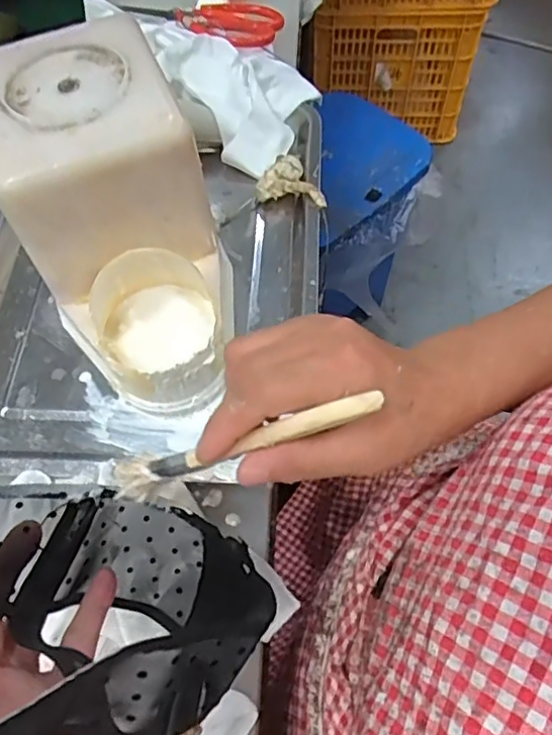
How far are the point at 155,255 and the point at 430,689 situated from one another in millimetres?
300

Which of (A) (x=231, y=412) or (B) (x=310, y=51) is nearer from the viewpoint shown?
(A) (x=231, y=412)

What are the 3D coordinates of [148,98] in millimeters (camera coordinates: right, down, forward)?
(-82, -173, 381)

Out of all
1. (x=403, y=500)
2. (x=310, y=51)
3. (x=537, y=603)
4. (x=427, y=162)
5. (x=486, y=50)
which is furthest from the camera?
(x=486, y=50)

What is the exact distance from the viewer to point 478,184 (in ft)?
5.341

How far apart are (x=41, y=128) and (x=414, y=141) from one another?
851 mm

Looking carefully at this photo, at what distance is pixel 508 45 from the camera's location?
198.6 cm

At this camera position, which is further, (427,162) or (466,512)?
(427,162)

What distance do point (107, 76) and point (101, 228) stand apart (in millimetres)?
100

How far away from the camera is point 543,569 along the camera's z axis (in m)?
0.229

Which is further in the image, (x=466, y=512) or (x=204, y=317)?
(x=204, y=317)

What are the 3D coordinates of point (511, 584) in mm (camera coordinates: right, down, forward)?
(92, 85, 236)

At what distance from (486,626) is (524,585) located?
2.1 cm

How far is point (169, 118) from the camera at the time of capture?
37.5 cm

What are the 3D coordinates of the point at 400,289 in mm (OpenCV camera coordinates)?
(317, -199, 1518)

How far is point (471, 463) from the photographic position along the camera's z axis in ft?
1.025

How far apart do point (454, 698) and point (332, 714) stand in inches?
6.00

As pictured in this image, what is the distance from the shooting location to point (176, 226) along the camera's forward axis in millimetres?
431

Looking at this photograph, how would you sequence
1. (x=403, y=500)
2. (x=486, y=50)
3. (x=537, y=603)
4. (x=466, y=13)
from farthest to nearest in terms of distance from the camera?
(x=486, y=50)
(x=466, y=13)
(x=403, y=500)
(x=537, y=603)

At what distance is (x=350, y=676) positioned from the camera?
0.346m

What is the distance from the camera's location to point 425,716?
0.229m

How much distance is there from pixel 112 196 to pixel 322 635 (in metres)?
0.313

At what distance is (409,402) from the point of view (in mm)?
277
